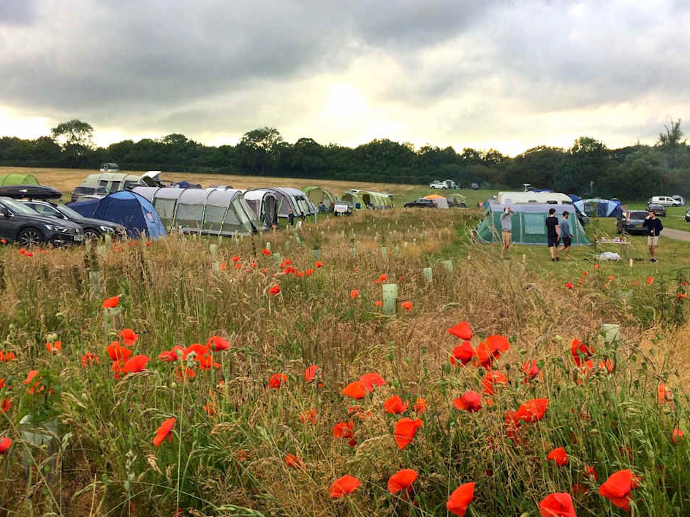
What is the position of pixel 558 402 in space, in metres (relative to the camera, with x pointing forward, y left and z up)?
(2.14, -0.83, -0.56)

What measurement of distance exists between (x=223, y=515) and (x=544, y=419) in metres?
1.23

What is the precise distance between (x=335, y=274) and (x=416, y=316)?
1764 mm

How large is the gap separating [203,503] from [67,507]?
55 centimetres

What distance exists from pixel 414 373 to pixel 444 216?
1193 inches

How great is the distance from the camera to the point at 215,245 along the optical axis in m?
7.93

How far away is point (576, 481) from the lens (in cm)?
189

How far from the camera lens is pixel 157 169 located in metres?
76.8

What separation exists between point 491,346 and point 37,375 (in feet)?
5.86

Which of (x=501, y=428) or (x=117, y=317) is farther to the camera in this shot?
(x=117, y=317)

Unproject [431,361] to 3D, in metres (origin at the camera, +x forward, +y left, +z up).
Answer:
(3.02, -0.48, -0.57)

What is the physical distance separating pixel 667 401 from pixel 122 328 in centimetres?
344

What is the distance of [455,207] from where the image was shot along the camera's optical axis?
4774 cm

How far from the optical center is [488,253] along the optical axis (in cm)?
982

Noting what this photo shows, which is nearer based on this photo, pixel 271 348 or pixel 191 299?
pixel 271 348

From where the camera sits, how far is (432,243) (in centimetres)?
1421

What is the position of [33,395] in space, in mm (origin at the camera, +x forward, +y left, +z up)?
(2456, 1423, -622)

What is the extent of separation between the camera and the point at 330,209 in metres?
41.5

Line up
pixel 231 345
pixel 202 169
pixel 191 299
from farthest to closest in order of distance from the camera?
pixel 202 169 > pixel 191 299 > pixel 231 345

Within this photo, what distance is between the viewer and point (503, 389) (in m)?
1.92

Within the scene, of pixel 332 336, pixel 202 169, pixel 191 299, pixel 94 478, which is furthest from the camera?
pixel 202 169

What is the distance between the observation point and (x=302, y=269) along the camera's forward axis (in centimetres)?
690

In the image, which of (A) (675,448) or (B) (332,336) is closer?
(A) (675,448)
